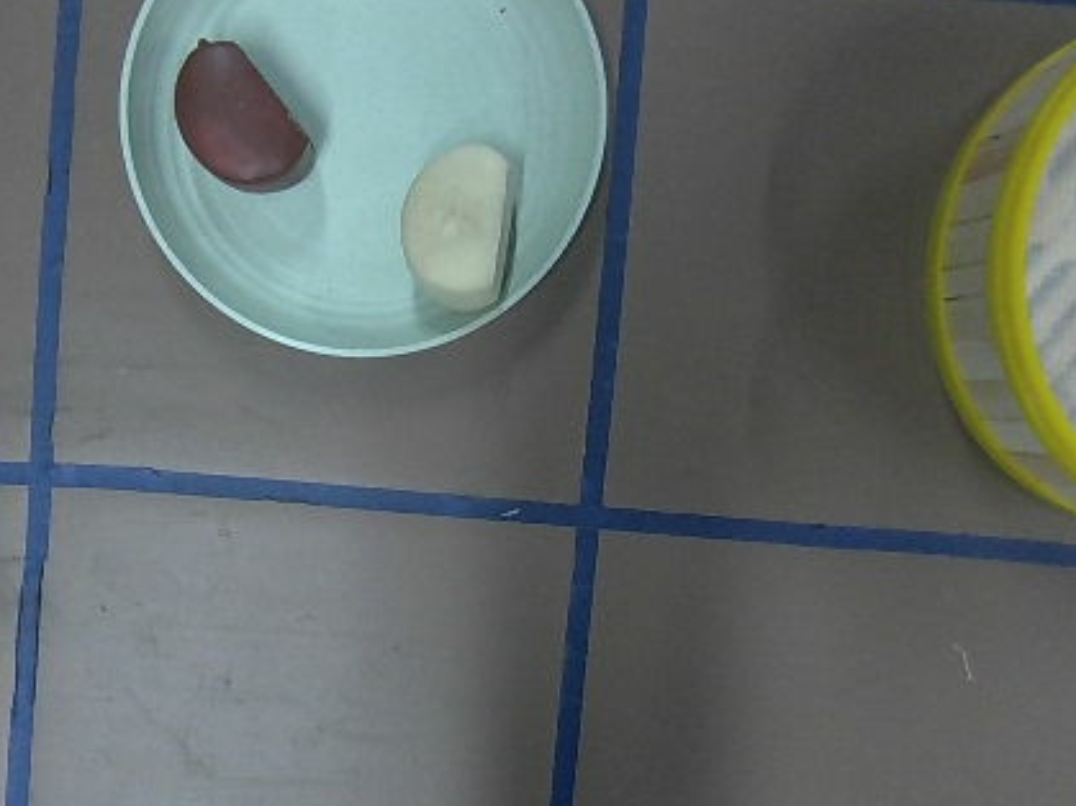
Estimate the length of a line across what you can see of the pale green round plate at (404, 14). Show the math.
Actual size ≈ 19.9 cm
Edge pixels: (121, 110), (604, 110)
Size in pixels = 604 - 121 = 483 px
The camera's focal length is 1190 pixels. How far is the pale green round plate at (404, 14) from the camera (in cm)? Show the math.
Distance = focal length × actual size / size in pixels = 1190 × 19.9 / 483 = 49.0 cm
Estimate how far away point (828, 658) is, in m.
0.521
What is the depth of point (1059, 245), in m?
0.482
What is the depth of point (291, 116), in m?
0.486
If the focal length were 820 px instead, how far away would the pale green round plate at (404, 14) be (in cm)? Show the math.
Distance = focal length × actual size / size in pixels = 820 × 19.9 / 483 = 33.8 cm
